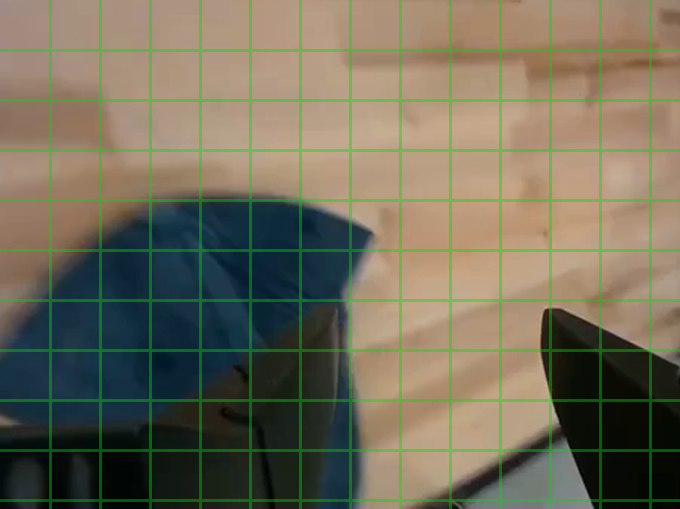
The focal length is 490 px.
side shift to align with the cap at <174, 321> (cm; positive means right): -12.7
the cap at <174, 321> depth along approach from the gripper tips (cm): 12.1
